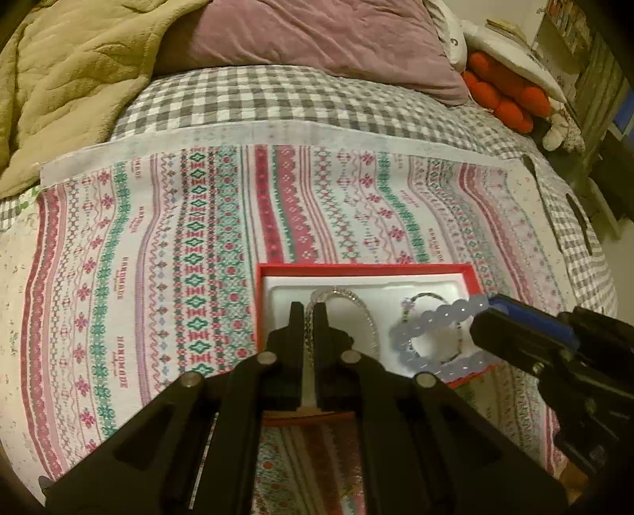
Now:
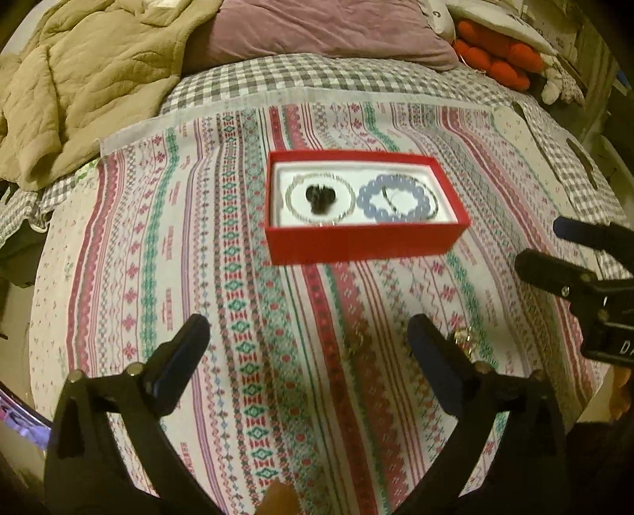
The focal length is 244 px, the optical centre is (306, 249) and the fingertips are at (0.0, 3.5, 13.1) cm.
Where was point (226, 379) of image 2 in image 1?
out of view
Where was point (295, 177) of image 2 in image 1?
[296, 301]
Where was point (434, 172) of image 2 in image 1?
[464, 280]
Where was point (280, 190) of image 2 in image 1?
[274, 320]
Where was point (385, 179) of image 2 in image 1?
[415, 304]
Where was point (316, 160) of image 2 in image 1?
[328, 273]
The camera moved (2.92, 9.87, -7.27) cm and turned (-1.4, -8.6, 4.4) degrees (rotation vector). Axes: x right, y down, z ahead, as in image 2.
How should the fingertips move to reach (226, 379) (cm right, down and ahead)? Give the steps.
In image 1: out of view, so can't triangulate
Depth by eye ~ 16.7 cm
Right of the camera ~ -6.4 cm
Down from the camera ~ 10.4 cm
From the fingertips = (right, down, depth) - fingertips = (-6.4, 10.4, 16.7) - (0.0, 3.5, 13.1) = (-6.4, 6.9, 3.6) cm
Between the fingers? no
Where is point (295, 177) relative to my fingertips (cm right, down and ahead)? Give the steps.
In image 1: (296, 301)
Lens distortion: small
Without the rotation = (296, 301) rotated by (1.4, 8.6, -4.4) degrees = (336, 294)
Disparity in y = 294 - 177 = 117 px
Pixels from centre = 294 - 249 = 45 px
Depth = (focal length * move down - pixels from centre * move ahead) / disparity = (244 * 9.87 - 45 * (-7.27)) / 117 = (2408.28 - (-327.15)) / 117 = 2735.43 / 117 = 23.4 cm
Right of the camera ~ -1.1 cm
Down from the camera ~ -7.2 cm
From the fingertips = (right, down, depth) - fingertips = (-1.1, -7.2, 23.4) - (0.0, 3.5, 13.1) = (-1.1, -10.7, 10.3) cm
Between the fingers? no
